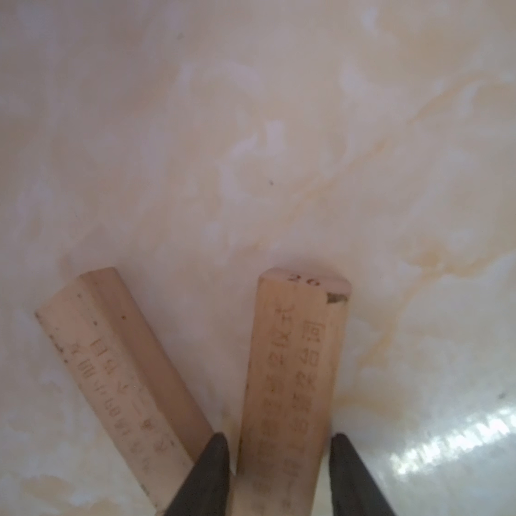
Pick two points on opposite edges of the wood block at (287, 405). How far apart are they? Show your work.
True size: about 2.4 cm
Edge pixels: (244, 399), (330, 411)
Size in the image = sqrt((330 - 244)^2 + (411 - 399)^2) = 87 px
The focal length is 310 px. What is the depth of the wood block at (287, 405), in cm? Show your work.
Distance = focal length * true size / size in the image = 310 * 2.4 / 87 = 8.6 cm
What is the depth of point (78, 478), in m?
0.127
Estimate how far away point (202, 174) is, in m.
0.091
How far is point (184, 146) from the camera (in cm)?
9.0
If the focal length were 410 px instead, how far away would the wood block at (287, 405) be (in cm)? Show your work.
Distance = focal length * true size / size in the image = 410 * 2.4 / 87 = 11.3 cm
